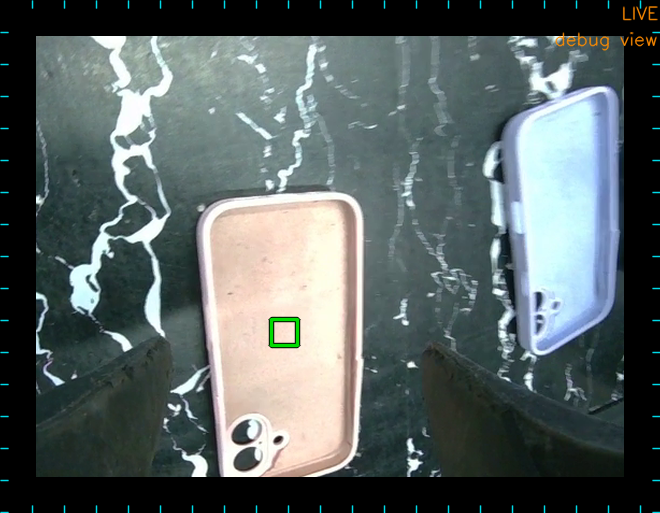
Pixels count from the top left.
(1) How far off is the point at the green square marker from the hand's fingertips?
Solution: 8.0 cm
